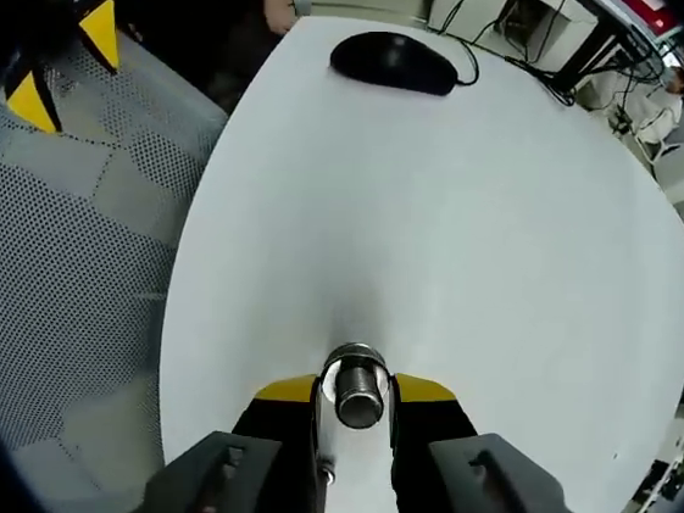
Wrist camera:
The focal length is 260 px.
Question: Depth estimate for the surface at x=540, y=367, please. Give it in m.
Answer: About 0.15 m.

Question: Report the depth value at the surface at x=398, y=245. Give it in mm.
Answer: It's 165 mm away.

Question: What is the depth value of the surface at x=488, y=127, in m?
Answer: Around 0.18 m.

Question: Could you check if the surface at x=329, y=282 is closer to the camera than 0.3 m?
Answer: Yes.

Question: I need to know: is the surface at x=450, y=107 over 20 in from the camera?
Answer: No.

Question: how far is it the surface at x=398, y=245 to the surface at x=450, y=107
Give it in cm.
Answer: roughly 14 cm

